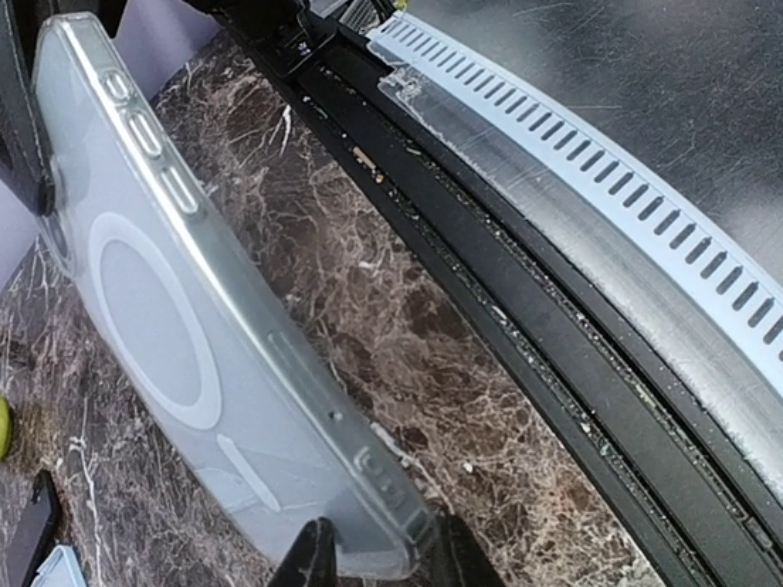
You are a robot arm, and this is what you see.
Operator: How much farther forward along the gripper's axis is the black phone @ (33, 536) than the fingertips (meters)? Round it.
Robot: 0.14 m
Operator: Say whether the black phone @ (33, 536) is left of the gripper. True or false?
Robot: true
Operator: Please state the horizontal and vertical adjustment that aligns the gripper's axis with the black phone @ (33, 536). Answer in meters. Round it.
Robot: 0.32 m left, then 0.27 m down
